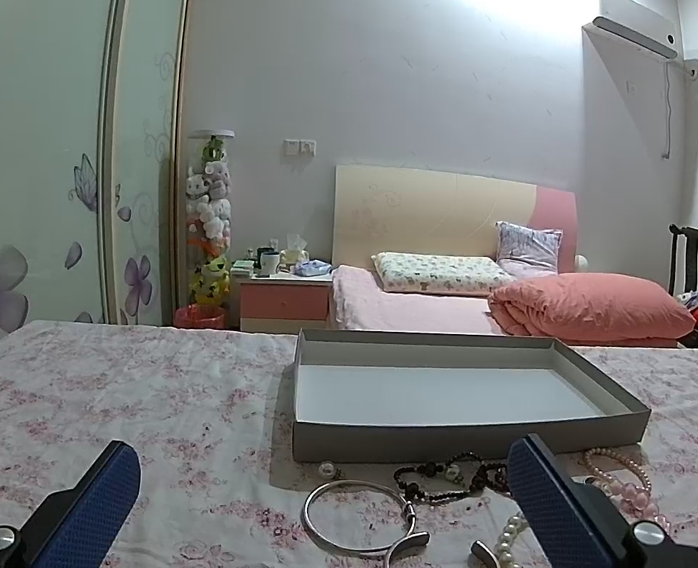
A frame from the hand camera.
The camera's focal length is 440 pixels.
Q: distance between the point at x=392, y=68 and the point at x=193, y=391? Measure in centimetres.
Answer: 235 cm
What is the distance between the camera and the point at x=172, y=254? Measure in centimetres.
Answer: 232 cm
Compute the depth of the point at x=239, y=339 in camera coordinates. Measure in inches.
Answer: 22 in
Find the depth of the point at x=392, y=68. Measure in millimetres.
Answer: 2298 mm
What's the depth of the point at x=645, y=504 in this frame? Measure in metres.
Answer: 0.25 m
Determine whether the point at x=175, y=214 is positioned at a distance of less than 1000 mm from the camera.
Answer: no
